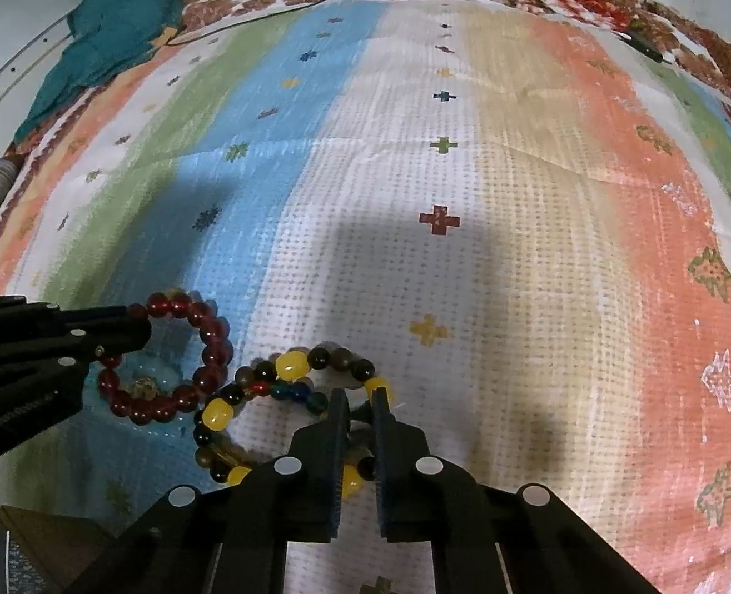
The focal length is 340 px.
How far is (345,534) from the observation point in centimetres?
11.1

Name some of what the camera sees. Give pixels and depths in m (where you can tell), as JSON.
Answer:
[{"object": "multicolour bracelet", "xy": [254, 384]}, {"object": "thin cable", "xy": [265, 16]}, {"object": "striped cloth", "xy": [476, 206], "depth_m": 0.172}, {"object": "teal cloth", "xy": [109, 29]}, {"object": "pale blue bead bracelet", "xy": [153, 371]}]

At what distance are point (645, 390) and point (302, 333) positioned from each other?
171mm

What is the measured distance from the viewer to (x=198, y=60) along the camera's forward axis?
1.150 feet

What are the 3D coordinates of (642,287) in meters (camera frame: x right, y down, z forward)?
(0.151, -0.008, 0.142)

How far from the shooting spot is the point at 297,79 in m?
0.270

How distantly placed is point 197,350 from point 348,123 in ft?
0.585

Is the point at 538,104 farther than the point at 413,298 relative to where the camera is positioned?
Yes

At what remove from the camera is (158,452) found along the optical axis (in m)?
0.135

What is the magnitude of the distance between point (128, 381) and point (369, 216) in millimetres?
163

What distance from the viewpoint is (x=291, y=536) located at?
0.203 ft

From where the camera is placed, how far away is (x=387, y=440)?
8.9 cm

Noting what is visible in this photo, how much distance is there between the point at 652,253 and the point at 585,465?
13.2 cm

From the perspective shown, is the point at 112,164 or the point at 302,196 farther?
the point at 112,164

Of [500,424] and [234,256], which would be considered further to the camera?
[234,256]

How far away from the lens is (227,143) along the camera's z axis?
23.4 centimetres

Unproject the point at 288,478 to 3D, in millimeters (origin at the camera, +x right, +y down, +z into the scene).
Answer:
(-18, 42, 70)

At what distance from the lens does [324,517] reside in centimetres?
6.4
